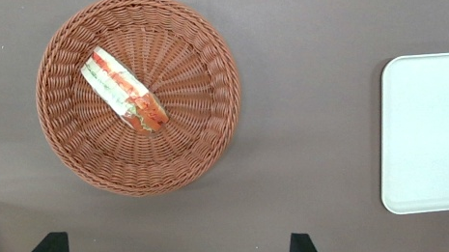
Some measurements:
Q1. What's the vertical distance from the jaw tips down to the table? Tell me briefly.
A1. The tips are 17.4 inches up.

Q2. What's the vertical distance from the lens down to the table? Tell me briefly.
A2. It's 23.5 inches up.

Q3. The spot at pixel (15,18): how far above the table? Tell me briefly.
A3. It's 0.0 inches up.

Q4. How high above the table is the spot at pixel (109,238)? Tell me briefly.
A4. Its height is 0.0 inches.

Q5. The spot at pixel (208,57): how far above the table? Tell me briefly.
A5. It's 1.0 inches up.

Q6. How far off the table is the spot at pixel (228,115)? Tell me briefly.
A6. Its height is 1.8 inches.

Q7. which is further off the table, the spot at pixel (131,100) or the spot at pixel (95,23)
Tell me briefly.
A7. The spot at pixel (131,100) is higher.

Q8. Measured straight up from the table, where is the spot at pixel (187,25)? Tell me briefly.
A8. It's 1.5 inches up.

